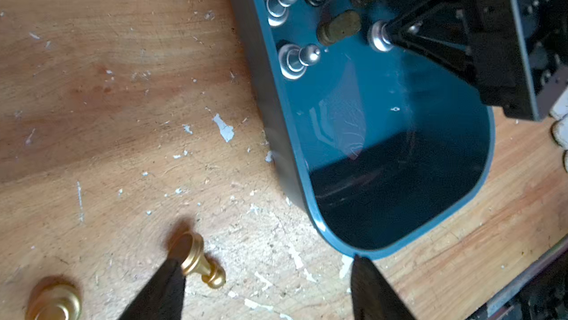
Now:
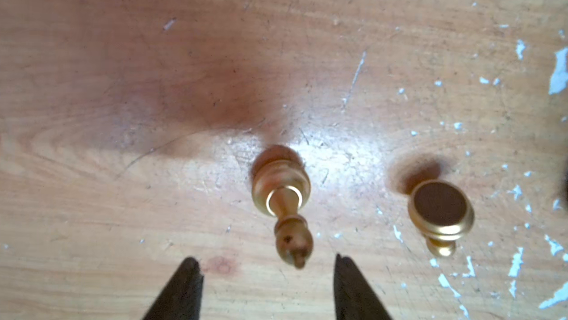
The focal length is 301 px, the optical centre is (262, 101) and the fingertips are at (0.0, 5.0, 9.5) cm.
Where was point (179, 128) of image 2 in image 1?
out of view
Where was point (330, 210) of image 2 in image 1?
[117, 304]
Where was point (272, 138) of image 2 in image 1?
[34, 276]
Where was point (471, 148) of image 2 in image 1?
[199, 199]
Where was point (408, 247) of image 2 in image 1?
[203, 294]
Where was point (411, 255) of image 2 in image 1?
[209, 299]
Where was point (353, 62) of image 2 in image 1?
[73, 192]
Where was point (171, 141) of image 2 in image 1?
out of view
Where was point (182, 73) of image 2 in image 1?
out of view
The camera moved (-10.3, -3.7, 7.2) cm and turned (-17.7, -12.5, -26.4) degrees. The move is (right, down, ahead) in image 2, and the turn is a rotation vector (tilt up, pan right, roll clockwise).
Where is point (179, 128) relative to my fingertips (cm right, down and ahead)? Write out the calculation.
In image 1: out of view, so can't triangulate
Depth by eye ≈ 12.1 cm
Right of the camera = (x - centre x) × depth / focal length = (179 - 262) × 12.1 / 301 = -3.3 cm
Down from the camera = (y - centre y) × depth / focal length = (128 - 101) × 12.1 / 301 = 1.1 cm
Offset = (right, down, depth) - fingertips = (-3.3, 1.1, 12.1) - (0.0, 5.0, 9.5) = (-3.3, -3.9, 2.6) cm
Between the fingers? no
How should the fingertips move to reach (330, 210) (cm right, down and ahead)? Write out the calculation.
In image 1: (117, 304)
Lens distortion: small
With the camera's turn undone = (117, 304) rotated by (17.7, 12.5, 26.4) degrees = (160, 127)
Disparity in x = 160 - 330 = -170 px
Pixels from centre = 160 - 262 = -102 px
Depth = (focal length × move right - pixels from centre × move ahead) / disparity = (301 × (-10.3) - (-102) × 7.2) / (-170) = (-3100.3 - (-734.4)) / (-170) = -2365.9 / (-170) = 13.9 cm
Right of the camera ≈ 3.1 cm
Down from the camera ≈ 4.7 cm
Offset = (right, down, depth) - fingertips = (3.1, 4.7, 13.9) - (0.0, 5.0, 9.5) = (3.1, -0.3, 4.4) cm
Between the fingers? no
